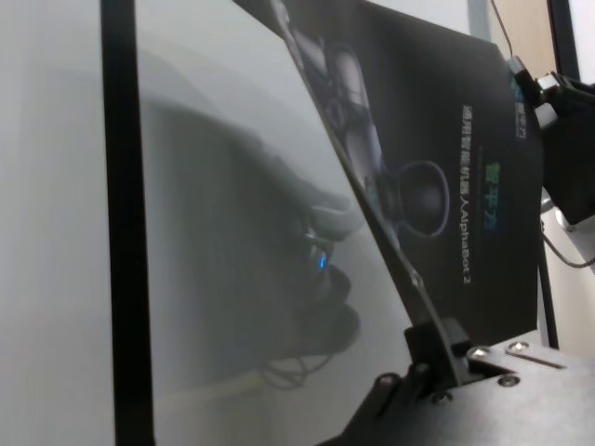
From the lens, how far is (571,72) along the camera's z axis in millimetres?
1785

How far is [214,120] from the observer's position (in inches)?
9.69

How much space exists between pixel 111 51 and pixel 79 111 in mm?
27

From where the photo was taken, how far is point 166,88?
0.223 meters

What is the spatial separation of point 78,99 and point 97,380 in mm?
92

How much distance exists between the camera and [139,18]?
21.4 centimetres

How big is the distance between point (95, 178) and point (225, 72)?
92 mm

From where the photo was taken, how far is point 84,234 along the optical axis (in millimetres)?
184

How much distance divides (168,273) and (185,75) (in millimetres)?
82

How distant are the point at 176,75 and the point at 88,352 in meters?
0.114

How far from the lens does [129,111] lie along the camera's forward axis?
20.3 centimetres

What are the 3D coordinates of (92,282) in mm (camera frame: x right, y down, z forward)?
(-70, 16, 185)

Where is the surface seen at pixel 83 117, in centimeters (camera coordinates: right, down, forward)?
(-7.3, -3.8, 18.7)

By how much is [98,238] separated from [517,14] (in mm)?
1922

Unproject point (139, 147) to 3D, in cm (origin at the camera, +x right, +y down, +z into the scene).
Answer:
(-6.0, -3.2, 20.6)

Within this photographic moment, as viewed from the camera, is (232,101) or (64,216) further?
(232,101)

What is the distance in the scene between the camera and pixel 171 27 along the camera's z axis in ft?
0.747

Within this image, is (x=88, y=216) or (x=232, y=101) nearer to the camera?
(x=88, y=216)

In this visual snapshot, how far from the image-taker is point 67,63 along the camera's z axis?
18.4 cm

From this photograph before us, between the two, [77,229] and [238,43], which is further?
[238,43]

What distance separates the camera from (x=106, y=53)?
0.196 m
